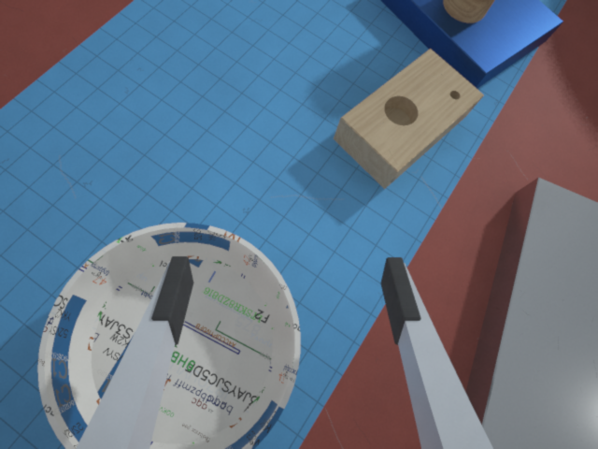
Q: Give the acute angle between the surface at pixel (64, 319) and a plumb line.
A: approx. 10 deg
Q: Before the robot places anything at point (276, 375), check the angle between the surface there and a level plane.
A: approx. 59 deg
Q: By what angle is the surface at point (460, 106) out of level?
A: approx. 1 deg
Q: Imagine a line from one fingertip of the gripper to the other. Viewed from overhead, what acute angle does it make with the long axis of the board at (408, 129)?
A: approx. 43 deg
